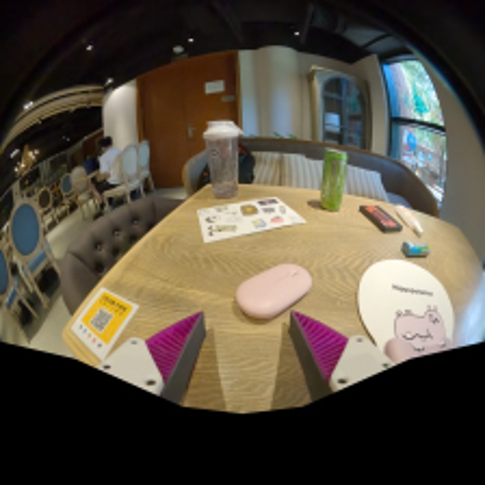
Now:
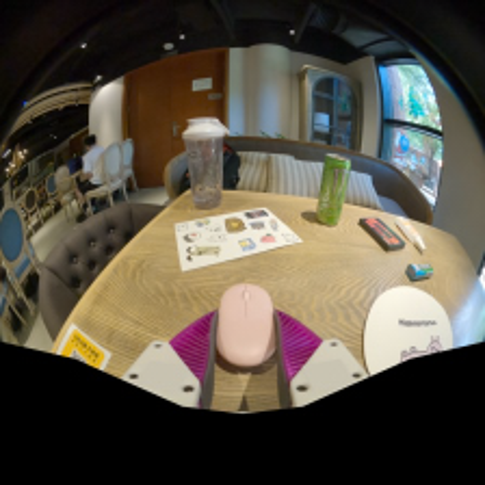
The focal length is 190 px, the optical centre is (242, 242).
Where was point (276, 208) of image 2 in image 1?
[285, 198]
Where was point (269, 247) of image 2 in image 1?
[278, 226]
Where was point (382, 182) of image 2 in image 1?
[390, 180]
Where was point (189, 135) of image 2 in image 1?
[208, 135]
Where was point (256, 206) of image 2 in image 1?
[268, 196]
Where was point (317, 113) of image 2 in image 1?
[327, 113]
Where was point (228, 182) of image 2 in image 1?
[244, 179]
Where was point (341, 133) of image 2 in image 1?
[351, 132]
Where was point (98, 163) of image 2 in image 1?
[115, 163]
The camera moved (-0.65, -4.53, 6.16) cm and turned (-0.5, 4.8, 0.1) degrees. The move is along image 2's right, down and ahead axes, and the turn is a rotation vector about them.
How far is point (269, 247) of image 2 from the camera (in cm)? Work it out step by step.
Match in image 1: (278, 226)
Lens distortion: small
Without the rotation = (278, 226) rotated by (0.5, -4.8, -0.1) degrees = (262, 224)
Shift in y = 224 - 247 = -23 px
Pixels from centre = 224 - 242 = -18 px
Depth = (focal length * move down - pixels from centre * move ahead) / shift = (190 * (-4.53) - (-18) * 6.16) / (-23) = (-860.7 - (-110.88)) / (-23) = -749.82 / (-23) = 32.6 cm
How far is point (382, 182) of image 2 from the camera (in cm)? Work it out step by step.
Match in image 1: (390, 180)
Lens distortion: too large to triangulate
Depth by eye ~ 113.3 cm
